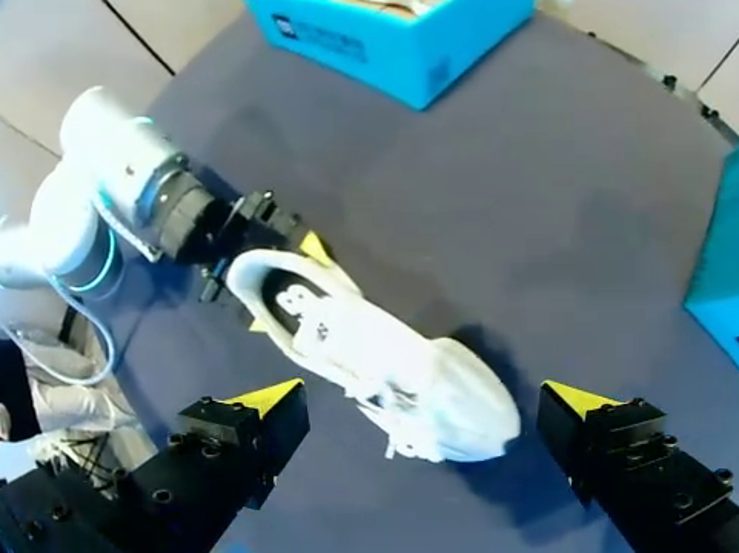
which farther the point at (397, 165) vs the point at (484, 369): the point at (397, 165)
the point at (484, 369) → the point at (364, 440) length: 0.15m
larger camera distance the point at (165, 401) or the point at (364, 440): the point at (165, 401)
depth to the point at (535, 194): 0.32m
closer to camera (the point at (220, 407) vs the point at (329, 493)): the point at (220, 407)
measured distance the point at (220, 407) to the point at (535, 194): 0.35m
